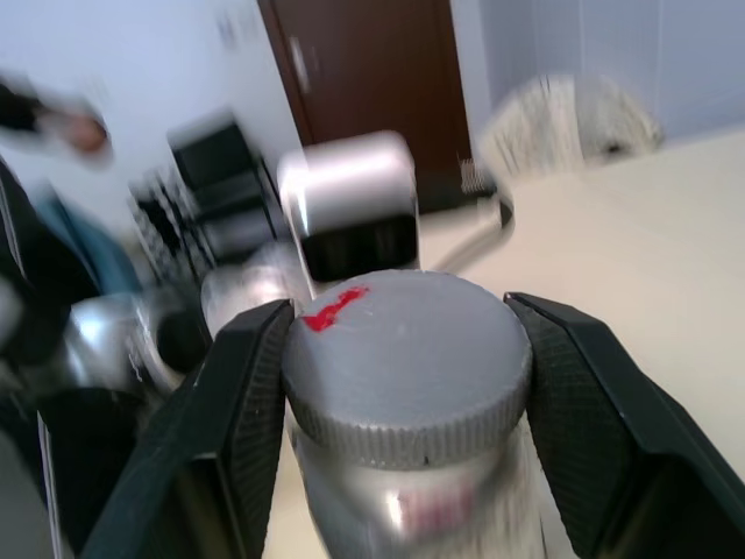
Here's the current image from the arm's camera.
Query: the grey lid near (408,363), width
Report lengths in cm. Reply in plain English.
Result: Width-wise, the grey lid near (408,363) comes in at 4.5 centimetres.
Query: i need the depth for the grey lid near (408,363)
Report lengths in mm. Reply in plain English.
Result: In camera coordinates, the grey lid near (408,363) has a depth of 82 millimetres.
